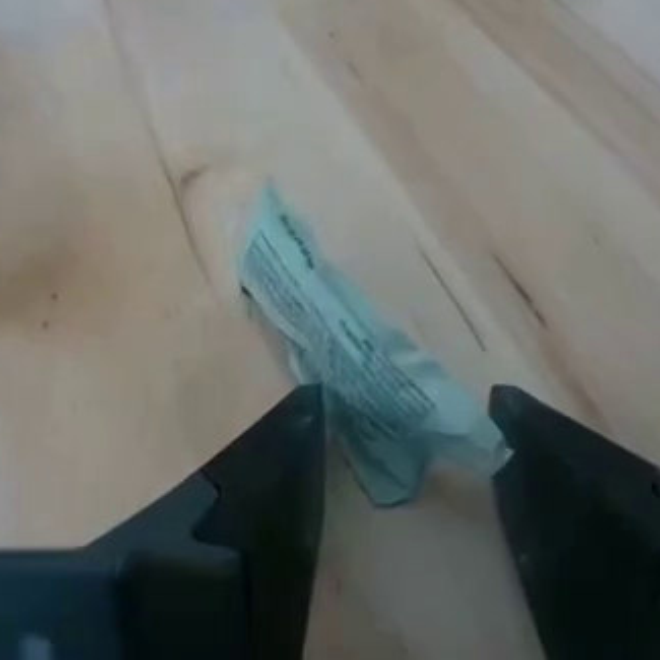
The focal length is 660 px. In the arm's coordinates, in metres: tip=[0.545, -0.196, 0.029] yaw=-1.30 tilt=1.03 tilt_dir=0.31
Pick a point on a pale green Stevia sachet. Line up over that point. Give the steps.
Pale green Stevia sachet: pixel (354, 358)
Going straight down, the gripper lands at: (409, 415)
Gap right in the image: about -0.009 m
Gap up in the image: about 0.002 m
Image right, in the arm's axes = (cos(yaw), sin(yaw)) = (cos(-1.30), sin(-1.30)) = (0.267, -0.964)
Image up, in the arm's axes = (-sin(yaw), cos(yaw)) = (0.964, 0.267)
Move = gap right * image right + gap up * image up = -0.009 * (0.267, -0.964) + 0.002 * (0.964, 0.267) = (0.000, 0.009) m
Target = tip + move = (0.545, -0.196) + (0.000, 0.009) = (0.545, -0.187) m
Length of the move = sqrt(0.000^2 + 0.009^2) = 0.009 m
Lined up before the move (within 0.02 m)? 0.009 < 0.02, so yes
